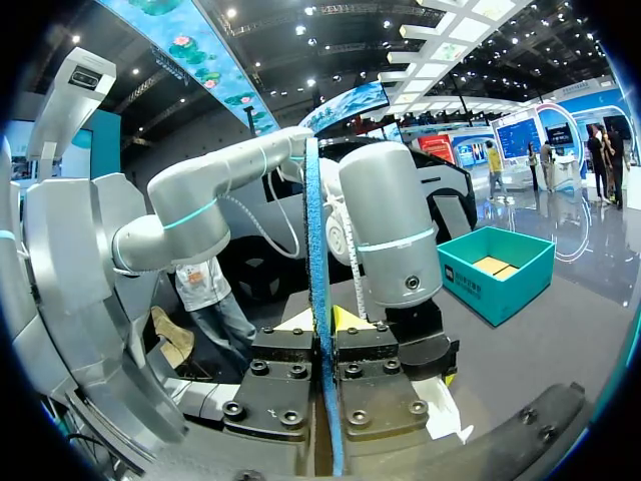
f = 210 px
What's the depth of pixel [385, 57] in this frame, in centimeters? 482.0
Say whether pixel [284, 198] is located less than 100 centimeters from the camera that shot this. no
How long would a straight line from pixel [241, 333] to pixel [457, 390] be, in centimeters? 159.6
